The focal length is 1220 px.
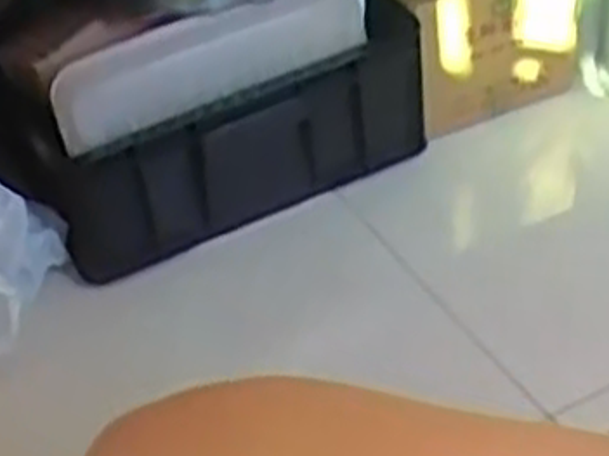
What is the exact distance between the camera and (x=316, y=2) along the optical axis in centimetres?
115.3

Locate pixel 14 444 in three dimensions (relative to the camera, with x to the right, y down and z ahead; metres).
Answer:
(-0.275, 0.206, 1.147)

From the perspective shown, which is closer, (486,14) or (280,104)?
(280,104)

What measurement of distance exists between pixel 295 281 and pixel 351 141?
16.2 cm

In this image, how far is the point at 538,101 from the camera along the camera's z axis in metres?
1.327

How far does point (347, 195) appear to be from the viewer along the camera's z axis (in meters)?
1.230

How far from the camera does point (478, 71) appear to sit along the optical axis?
4.207 ft

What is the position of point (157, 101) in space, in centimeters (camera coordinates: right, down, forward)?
(-13.1, -11.3, 108.3)

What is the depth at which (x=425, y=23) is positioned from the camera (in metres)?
1.221

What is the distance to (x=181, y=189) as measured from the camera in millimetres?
1180

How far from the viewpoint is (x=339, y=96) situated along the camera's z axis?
47.09 inches

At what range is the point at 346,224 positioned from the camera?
3.904 feet

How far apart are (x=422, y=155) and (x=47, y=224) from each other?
1.304 feet

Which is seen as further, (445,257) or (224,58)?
(445,257)

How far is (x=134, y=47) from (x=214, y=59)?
7.5 centimetres

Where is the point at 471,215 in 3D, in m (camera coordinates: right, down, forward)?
(0.176, -0.013, 1.309)

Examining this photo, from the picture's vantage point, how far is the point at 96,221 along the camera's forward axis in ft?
3.892

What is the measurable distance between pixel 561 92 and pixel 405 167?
0.654 feet

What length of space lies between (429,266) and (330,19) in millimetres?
257

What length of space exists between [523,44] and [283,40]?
300mm
